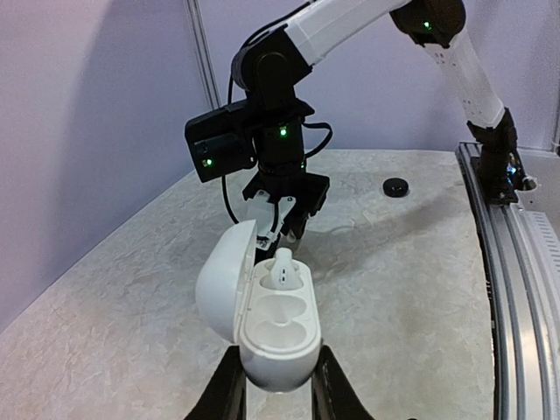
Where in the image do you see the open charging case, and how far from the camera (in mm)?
[262, 325], 81 mm

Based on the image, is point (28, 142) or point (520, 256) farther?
point (28, 142)

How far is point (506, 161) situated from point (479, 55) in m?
0.311

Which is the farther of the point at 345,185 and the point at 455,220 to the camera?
the point at 345,185

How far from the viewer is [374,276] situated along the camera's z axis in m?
0.362

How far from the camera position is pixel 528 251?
319mm

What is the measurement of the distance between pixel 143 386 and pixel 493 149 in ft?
2.134

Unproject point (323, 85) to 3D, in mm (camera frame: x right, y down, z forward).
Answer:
(124, -327, 760)

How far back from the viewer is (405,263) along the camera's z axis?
1.213 ft

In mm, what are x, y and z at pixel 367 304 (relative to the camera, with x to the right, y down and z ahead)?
(105, 116, 327)

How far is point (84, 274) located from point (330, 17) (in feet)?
1.881

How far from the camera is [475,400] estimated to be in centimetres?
19.0

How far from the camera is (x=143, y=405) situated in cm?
24.7

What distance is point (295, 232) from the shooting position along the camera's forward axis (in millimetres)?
403

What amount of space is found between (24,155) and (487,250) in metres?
0.802

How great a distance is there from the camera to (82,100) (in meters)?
0.520

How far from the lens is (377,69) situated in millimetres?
675

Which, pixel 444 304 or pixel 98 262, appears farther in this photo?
pixel 98 262
